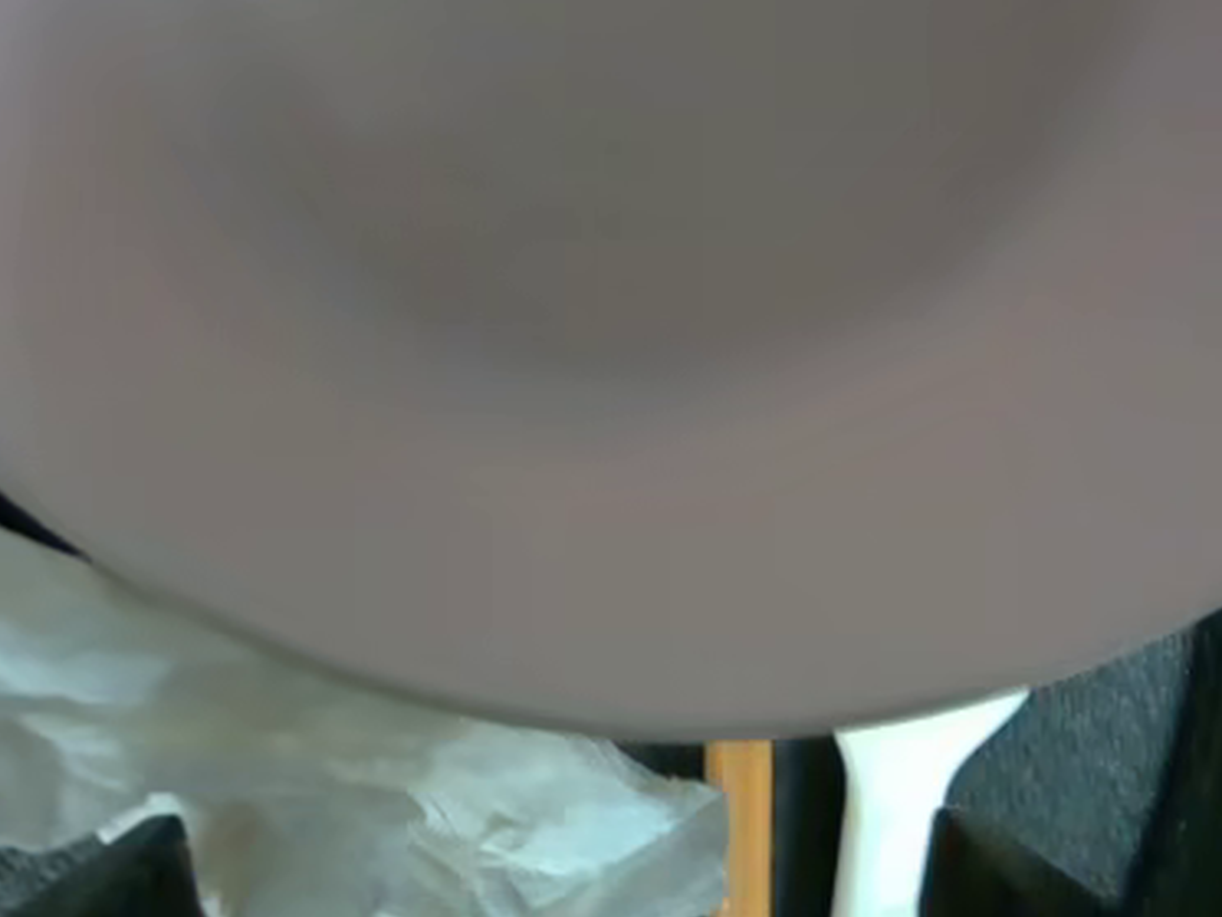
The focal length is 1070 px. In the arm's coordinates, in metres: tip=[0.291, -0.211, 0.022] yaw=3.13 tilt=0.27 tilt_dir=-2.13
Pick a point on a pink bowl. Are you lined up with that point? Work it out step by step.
Pink bowl: at (566, 261)
Spot straight below the gripper: (522, 730)
Error right in the image ≈ 0.004 m
Error up in the image ≈ 0.052 m
Image right, in the arm's axes = (cos(yaw), sin(yaw)) = (cos(3.13), sin(3.13)) = (-1.000, 0.012)
Image up, in the arm's axes = (-sin(yaw), cos(yaw)) = (-0.012, -1.000)
Move = error right * image right + error up * image up = 0.004 * (-1.000, 0.012) + 0.052 * (-0.012, -1.000) = (-0.005, -0.052) m
Target = tip + move = (0.291, -0.211) + (-0.005, -0.052) = (0.286, -0.263) m
Length of the move = sqrt((-0.005)^2 + (-0.052)^2) = 0.052 m
Lined up (within 0.02 m)? 0.052 >= 0.02, so no
